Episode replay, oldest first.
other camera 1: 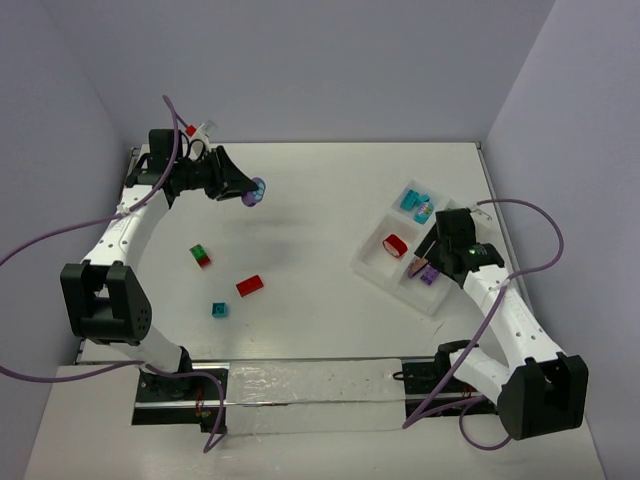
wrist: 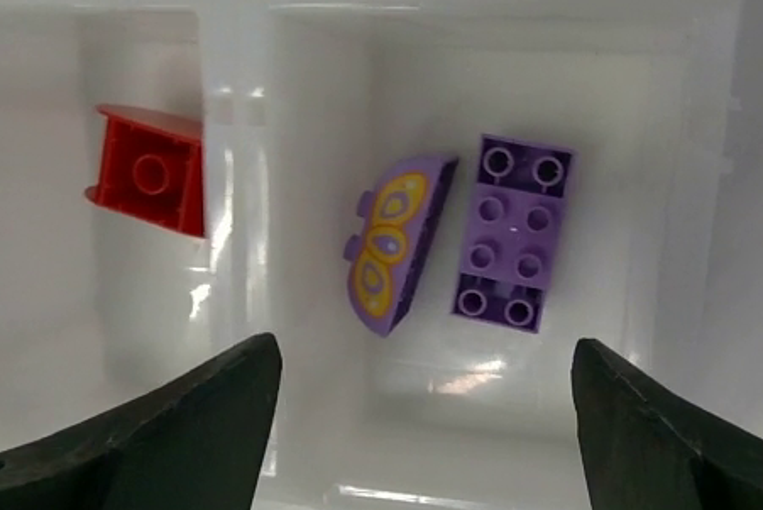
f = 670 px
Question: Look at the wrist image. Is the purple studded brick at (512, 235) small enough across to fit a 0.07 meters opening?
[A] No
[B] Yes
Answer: [B]

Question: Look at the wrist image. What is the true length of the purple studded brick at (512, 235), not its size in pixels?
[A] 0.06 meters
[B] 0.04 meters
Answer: [A]

